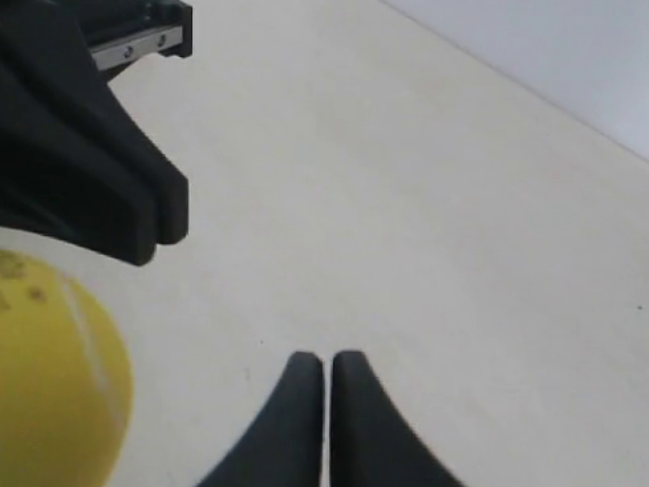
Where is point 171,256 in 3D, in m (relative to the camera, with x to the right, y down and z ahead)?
(-0.104, 0.009, 0.450)

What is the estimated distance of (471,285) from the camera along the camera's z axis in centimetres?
42.8

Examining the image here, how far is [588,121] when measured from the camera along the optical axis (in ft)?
1.859

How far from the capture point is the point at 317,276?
1.426ft

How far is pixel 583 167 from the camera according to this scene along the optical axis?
525 mm

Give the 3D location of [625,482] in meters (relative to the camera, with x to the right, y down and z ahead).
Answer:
(0.148, 0.117, 0.325)

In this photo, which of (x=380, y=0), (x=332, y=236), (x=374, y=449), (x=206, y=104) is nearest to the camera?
(x=374, y=449)

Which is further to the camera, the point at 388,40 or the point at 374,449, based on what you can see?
the point at 388,40

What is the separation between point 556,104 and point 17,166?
0.531 m

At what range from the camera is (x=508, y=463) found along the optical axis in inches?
13.15

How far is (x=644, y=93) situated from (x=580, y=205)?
106mm

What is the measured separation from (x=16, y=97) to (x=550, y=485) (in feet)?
0.965

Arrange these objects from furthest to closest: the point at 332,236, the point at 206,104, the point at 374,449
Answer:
the point at 206,104
the point at 332,236
the point at 374,449

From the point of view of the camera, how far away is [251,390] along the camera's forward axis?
1.206 feet

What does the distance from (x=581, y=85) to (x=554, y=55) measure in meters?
0.038

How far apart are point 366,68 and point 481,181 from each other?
0.210m

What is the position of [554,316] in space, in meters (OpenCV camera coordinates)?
(0.143, 0.045, 0.407)

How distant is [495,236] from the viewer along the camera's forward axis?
0.465 m

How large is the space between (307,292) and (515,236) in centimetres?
15.7

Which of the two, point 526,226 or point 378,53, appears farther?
point 378,53

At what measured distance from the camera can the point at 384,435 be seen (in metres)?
0.087

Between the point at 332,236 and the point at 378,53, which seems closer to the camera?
the point at 332,236

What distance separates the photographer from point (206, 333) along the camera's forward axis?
1.307 feet
